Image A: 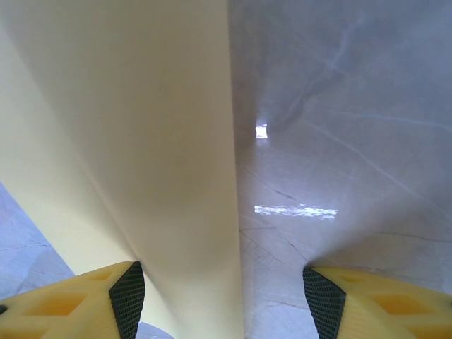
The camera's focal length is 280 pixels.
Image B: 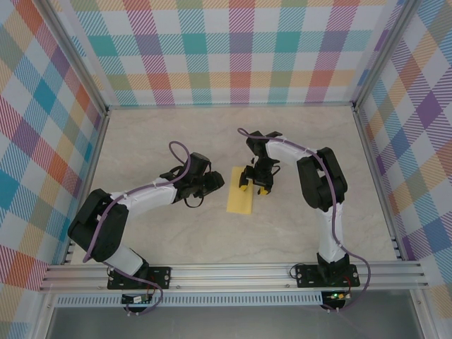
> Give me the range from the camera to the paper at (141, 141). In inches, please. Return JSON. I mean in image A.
{"result_in": 2.7}
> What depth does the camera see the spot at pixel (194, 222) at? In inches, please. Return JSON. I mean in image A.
{"result_in": 3.3}
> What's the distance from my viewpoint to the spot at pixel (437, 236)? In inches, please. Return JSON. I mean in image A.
{"result_in": 2.6}
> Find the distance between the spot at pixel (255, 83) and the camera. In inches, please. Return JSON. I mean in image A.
{"result_in": 2.0}
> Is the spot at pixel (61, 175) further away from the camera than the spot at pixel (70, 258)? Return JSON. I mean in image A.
{"result": false}
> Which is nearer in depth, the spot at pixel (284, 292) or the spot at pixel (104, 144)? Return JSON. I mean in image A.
{"result": "spot at pixel (104, 144)"}
